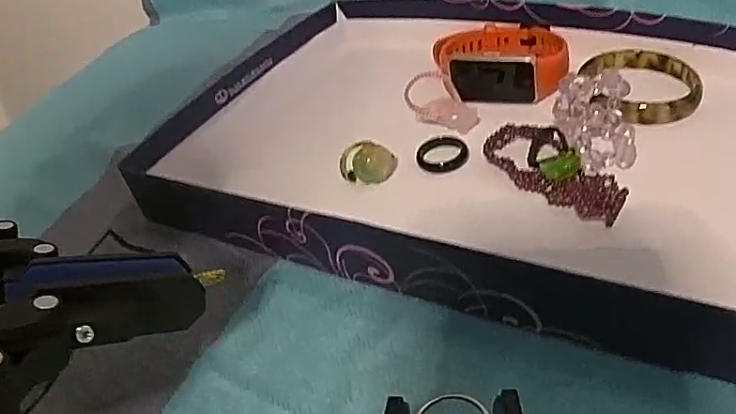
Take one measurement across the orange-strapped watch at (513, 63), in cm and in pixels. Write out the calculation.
True size ~ 6.4 cm
Edge pixels: (435, 62), (568, 65)
Apparent size = sqrt((568 - 435)**2 + (65 - 62)**2) = 133 px
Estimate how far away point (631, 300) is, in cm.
14.4
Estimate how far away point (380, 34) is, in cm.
33.6
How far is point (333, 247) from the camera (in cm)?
19.0
